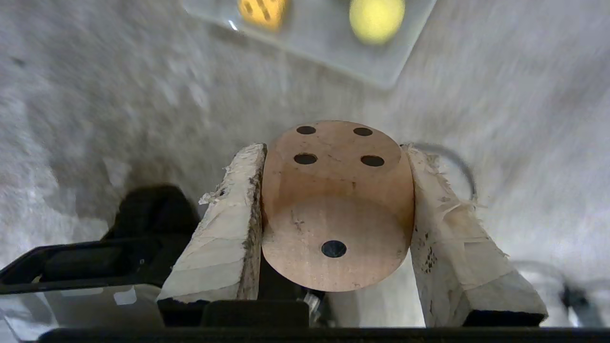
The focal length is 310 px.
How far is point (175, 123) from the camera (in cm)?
49.4
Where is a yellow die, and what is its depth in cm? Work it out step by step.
Pixel: (261, 15)
Edges: (241, 15), (283, 15)
Apparent span = 283 - 241 = 42 px
Physical span ≈ 4.9 cm
Depth = focal length × physical span / apparent span = 310 × 4.9 / 42 = 36.2 cm
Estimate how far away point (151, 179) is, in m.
0.550
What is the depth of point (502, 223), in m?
0.547
